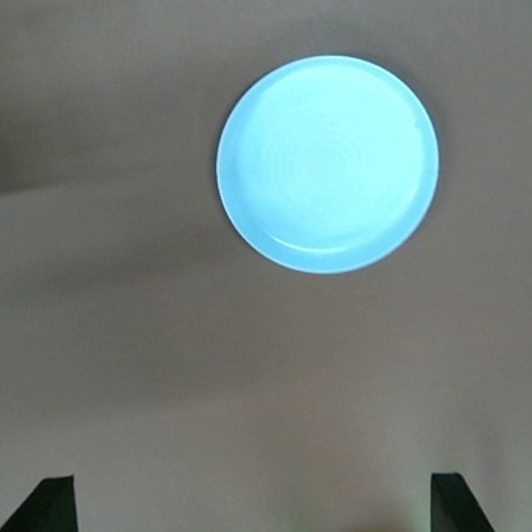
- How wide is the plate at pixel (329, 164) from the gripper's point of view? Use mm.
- About 189 mm.
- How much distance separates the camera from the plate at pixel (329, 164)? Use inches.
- About 20.4 in.
